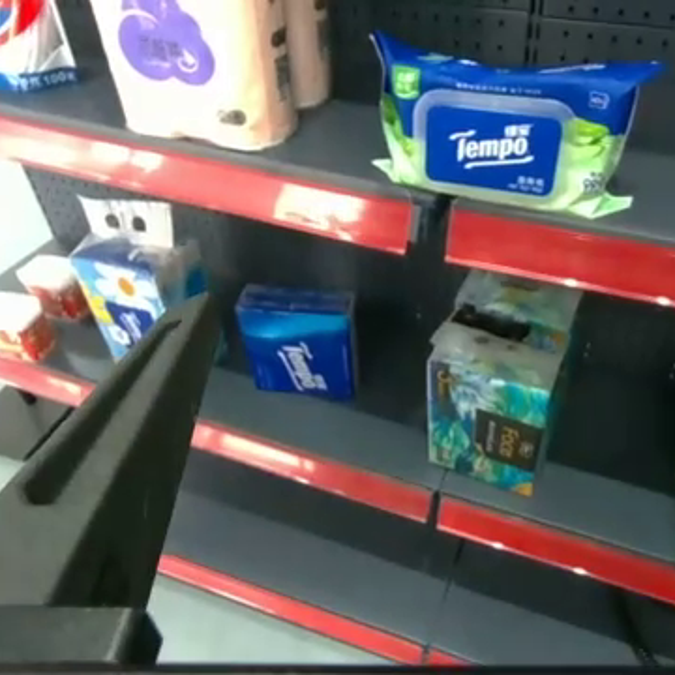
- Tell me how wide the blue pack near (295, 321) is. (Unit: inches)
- About 5.7 in
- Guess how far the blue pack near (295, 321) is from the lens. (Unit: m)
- About 0.782 m
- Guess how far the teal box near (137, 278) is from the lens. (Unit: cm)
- About 78.2 cm
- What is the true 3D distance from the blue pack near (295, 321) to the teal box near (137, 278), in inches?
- About 8.1 in
